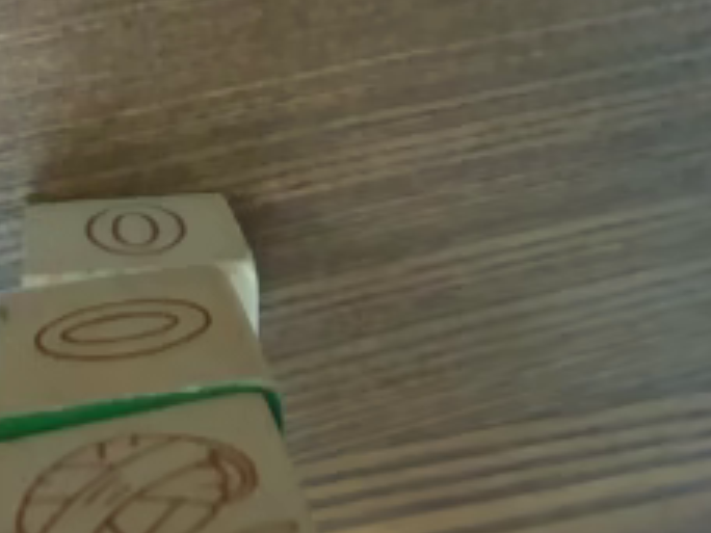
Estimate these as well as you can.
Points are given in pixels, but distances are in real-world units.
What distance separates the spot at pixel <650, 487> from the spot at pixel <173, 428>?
5.2 in.
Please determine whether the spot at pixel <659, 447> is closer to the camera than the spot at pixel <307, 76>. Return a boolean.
False
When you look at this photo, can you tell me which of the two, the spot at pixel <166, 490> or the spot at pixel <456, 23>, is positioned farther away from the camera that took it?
The spot at pixel <456, 23>.
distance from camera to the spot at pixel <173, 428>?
3.9 in.
